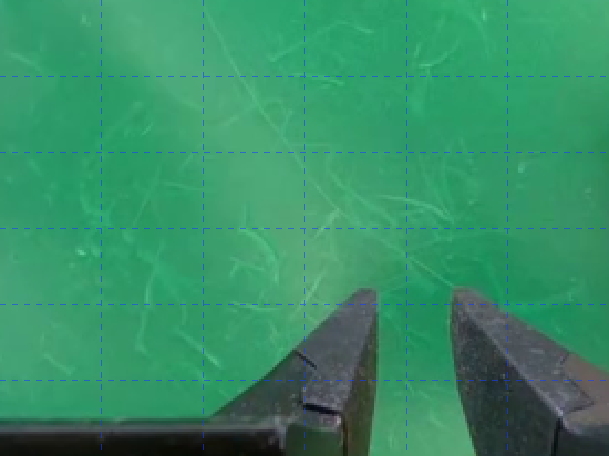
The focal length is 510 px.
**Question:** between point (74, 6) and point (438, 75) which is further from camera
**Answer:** Point (74, 6).

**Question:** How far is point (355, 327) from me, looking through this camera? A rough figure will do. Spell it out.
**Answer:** Three inches.

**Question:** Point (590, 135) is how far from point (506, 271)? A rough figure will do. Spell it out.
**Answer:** Two inches.

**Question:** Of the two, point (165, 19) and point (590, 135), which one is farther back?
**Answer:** Point (165, 19).

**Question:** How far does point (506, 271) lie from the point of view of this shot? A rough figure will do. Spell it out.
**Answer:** Seven inches.

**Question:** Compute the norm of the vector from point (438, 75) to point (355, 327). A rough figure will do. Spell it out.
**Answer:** Five inches.

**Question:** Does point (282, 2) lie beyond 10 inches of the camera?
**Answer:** No.

